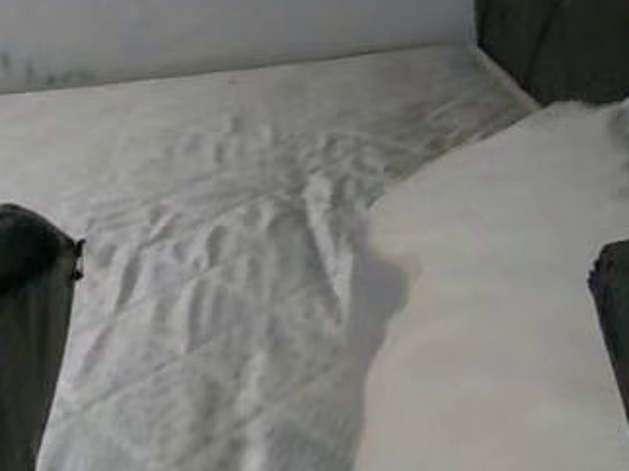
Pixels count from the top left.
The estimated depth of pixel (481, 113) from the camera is 109.2cm.
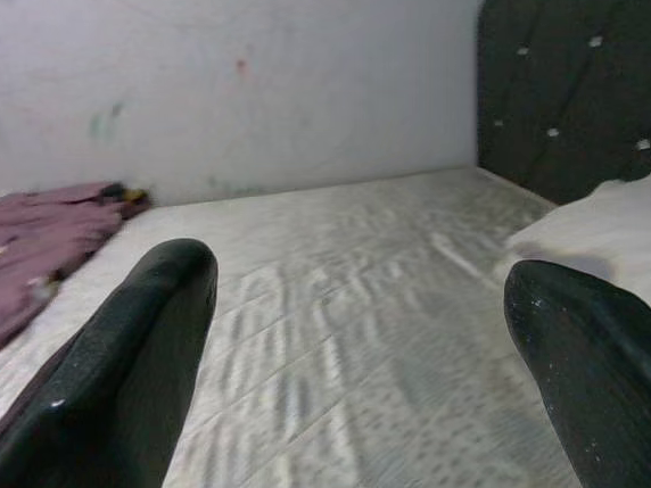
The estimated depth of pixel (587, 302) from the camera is 7.6cm.
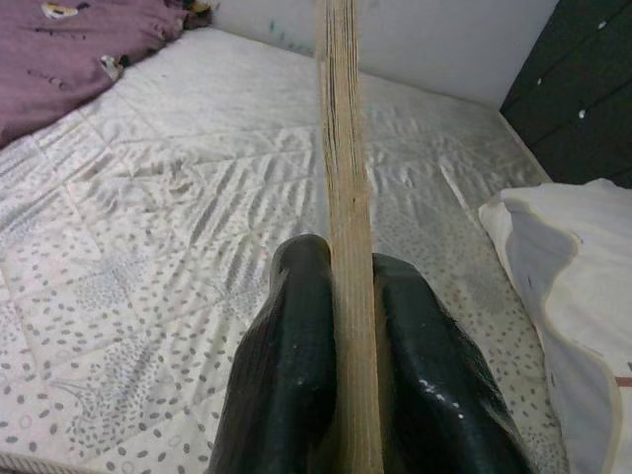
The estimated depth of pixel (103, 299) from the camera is 46.5cm.
